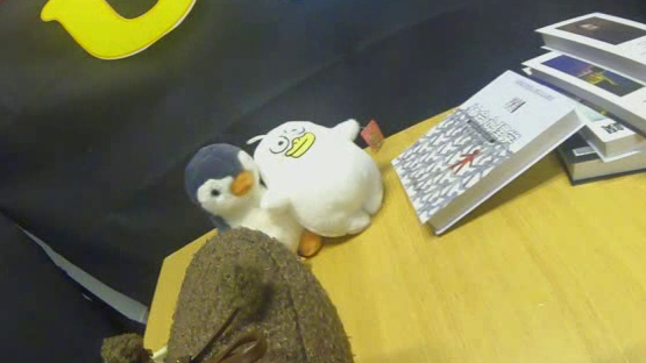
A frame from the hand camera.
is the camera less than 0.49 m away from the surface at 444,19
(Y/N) N
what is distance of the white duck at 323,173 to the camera roughly 0.498 m
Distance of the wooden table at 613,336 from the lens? roughly 0.244 m
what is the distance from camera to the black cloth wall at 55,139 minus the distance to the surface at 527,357 roughly 0.452 m
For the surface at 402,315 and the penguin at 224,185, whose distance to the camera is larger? the penguin at 224,185
